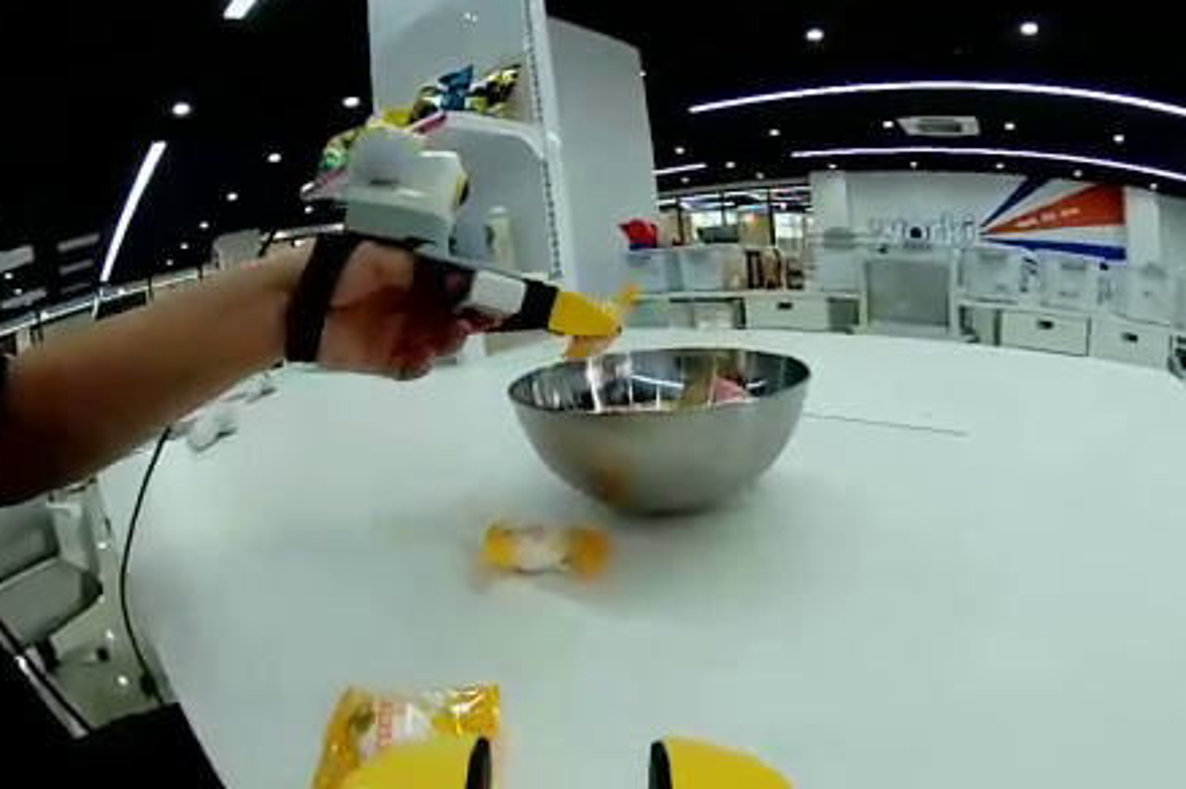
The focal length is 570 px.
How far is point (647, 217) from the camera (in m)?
3.421
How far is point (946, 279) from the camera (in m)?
1.799
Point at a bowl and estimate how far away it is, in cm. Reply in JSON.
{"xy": [660, 430], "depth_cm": 28.8}
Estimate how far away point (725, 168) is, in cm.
539.6
